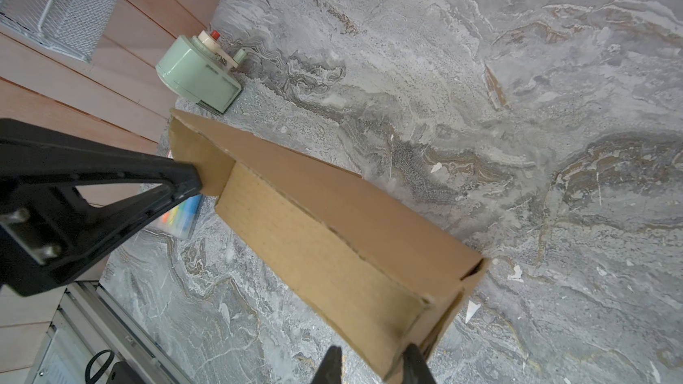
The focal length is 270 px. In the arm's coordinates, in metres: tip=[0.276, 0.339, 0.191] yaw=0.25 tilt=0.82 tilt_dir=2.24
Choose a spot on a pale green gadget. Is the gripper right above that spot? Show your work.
Pale green gadget: at (191, 68)
Where the gripper would land: (388, 346)
Offset right in the picture ~ -0.293 m
Offset up in the picture ~ 0.280 m
Picture right, in the arm's axes = (cos(yaw), sin(yaw)) = (cos(0.25), sin(0.25)) = (0.969, 0.247)
Picture up, in the arm's axes = (-sin(yaw), cos(yaw)) = (-0.247, 0.969)
Move = offset right * picture right + offset up * picture up = -0.293 * (0.969, 0.247) + 0.280 * (-0.247, 0.969) = (-0.353, 0.199) m
New position = tip + move = (0.276, 0.339) + (-0.353, 0.199) = (-0.077, 0.538) m
Length of the move = sqrt((-0.353)**2 + 0.199**2) = 0.405 m
Lined up (within 0.02 m)? 0.405 >= 0.02, so no
